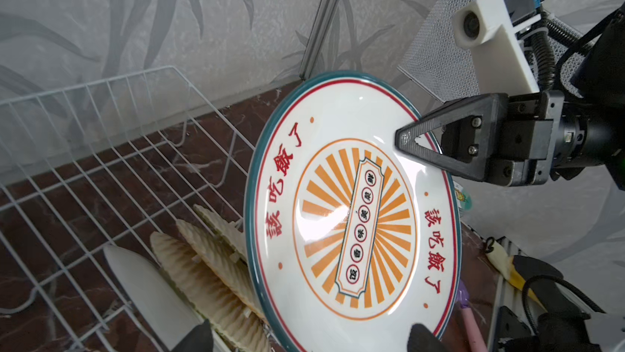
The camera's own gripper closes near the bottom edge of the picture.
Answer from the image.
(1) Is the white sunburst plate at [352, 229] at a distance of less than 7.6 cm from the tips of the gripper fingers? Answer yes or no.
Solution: No.
